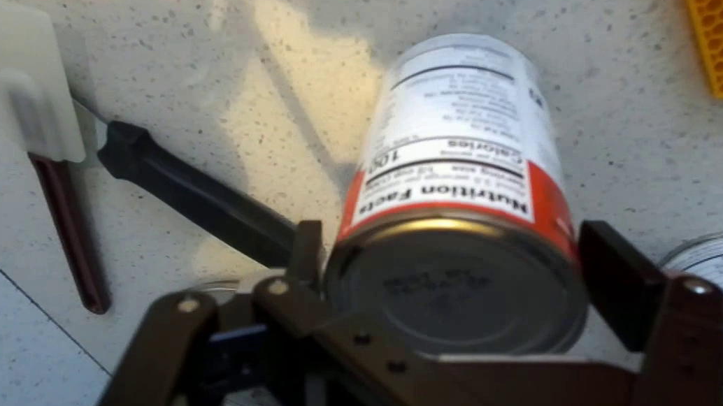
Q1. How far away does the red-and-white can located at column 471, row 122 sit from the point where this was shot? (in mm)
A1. 164

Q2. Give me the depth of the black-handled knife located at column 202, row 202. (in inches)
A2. 11.0

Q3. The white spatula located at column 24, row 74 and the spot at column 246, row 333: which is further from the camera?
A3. white spatula located at column 24, row 74

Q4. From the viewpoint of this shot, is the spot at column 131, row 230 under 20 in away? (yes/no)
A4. Yes

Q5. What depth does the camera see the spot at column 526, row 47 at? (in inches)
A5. 8.3

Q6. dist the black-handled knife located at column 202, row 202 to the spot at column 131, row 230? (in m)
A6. 0.091

